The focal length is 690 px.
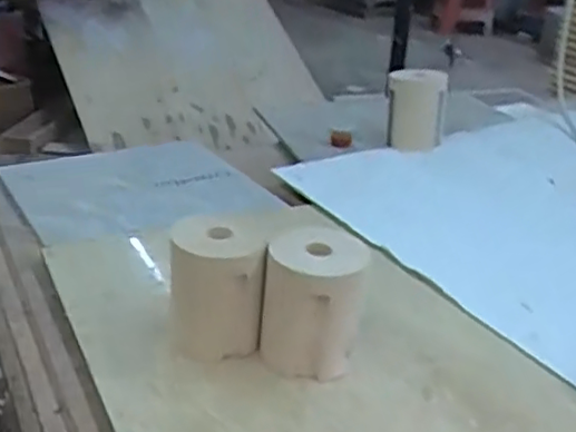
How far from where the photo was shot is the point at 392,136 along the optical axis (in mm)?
996

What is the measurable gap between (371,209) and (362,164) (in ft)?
0.231

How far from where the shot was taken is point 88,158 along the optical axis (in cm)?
93.9

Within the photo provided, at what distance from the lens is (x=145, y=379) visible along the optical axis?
0.541 meters

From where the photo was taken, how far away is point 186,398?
0.517m

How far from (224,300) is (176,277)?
0.138 feet

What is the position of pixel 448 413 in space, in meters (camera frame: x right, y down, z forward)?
(0.120, 0.149, 0.528)

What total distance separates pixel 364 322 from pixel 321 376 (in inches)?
2.74

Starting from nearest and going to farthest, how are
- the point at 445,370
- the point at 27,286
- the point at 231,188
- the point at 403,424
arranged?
the point at 403,424, the point at 445,370, the point at 27,286, the point at 231,188

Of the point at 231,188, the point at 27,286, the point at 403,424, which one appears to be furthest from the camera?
the point at 231,188

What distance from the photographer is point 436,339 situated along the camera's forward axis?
1.982 ft

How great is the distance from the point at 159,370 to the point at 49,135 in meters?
2.459

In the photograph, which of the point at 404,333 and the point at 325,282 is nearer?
the point at 325,282

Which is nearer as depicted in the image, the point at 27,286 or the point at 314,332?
the point at 314,332

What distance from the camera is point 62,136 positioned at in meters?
2.787

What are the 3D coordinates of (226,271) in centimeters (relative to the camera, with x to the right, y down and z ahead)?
(-4.7, 4.3, 53.3)

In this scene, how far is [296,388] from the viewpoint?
534 millimetres

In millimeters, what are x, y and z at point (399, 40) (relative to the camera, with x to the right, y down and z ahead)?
(233, -371, 1518)

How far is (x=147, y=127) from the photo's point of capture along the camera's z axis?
8.878ft

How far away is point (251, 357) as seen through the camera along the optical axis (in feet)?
1.857

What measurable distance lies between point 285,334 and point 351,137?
0.510 metres

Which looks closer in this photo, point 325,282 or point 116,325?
point 325,282
